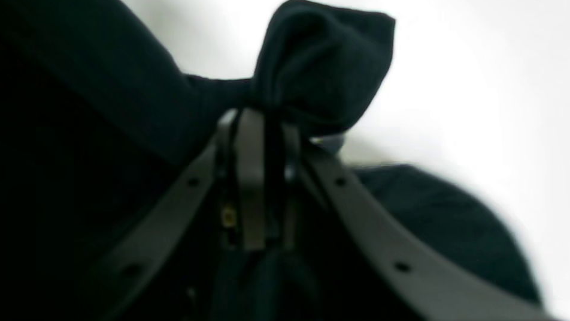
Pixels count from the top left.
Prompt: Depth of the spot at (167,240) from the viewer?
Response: 0.064m

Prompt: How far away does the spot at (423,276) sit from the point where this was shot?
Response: 0.056m

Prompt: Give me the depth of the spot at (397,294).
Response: 0.053m

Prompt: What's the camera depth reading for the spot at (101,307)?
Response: 0.047m

